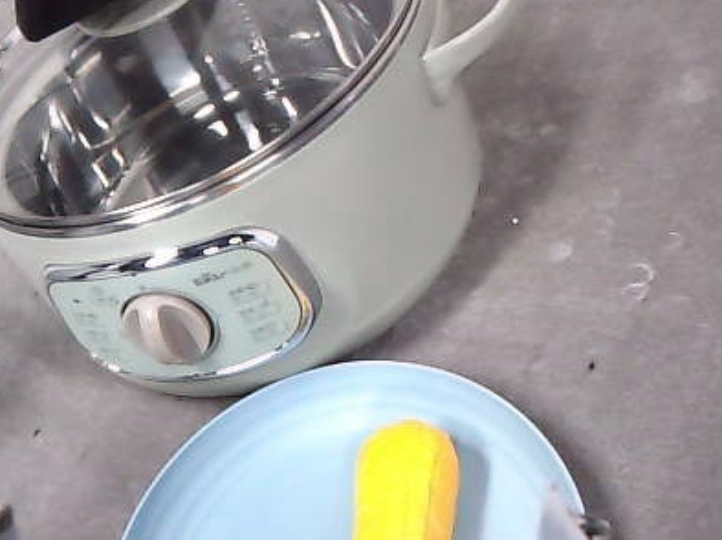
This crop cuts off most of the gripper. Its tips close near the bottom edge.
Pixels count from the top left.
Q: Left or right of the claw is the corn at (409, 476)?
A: Right
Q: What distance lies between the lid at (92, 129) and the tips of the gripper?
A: Roughly 39.2 centimeters
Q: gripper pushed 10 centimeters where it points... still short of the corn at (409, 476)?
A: Yes
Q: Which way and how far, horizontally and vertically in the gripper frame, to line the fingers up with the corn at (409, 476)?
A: Right: 4.9 centimeters, then down: 8.3 centimeters
